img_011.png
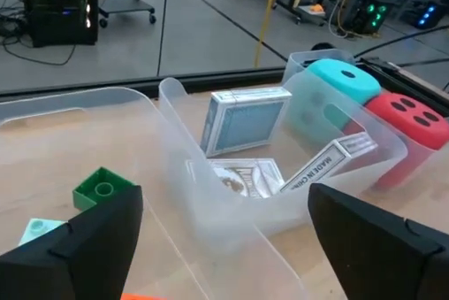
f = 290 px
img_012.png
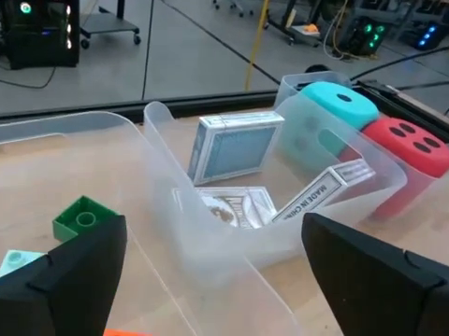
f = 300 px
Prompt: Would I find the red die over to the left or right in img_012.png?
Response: Right.

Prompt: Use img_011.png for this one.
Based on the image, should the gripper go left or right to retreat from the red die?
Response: Left.

